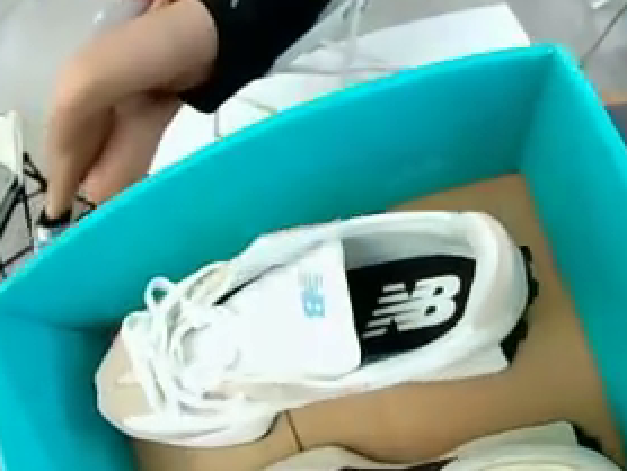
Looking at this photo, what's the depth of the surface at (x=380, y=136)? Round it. 25 centimeters.
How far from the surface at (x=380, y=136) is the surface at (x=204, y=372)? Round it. 15 centimeters.
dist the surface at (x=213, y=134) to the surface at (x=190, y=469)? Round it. 124 centimeters.
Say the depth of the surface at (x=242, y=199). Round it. 27 centimeters.
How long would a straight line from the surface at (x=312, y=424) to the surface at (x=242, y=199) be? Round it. 15 centimeters.
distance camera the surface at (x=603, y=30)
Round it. 127 centimeters.
